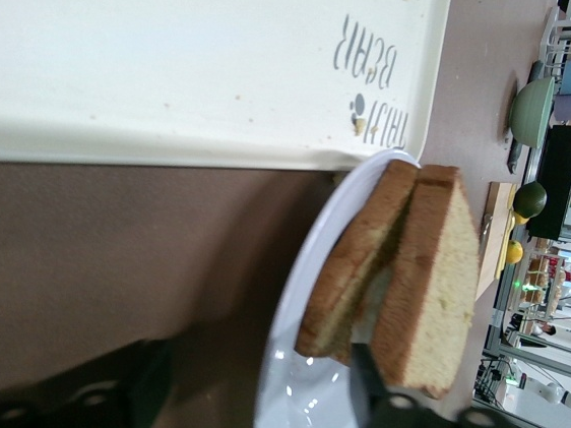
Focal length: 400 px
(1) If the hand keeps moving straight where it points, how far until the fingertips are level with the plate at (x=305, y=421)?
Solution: 5.9 cm.
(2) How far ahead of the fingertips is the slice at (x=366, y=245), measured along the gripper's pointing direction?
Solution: 4.3 cm.
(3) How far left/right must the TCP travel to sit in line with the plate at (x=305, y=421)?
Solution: 2.2 cm right.
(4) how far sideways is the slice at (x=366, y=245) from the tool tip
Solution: 5.2 cm right.
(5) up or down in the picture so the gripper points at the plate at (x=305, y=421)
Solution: Down.
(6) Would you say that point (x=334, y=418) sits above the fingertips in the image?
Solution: No.
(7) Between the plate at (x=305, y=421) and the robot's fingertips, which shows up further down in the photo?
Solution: The plate at (x=305, y=421).
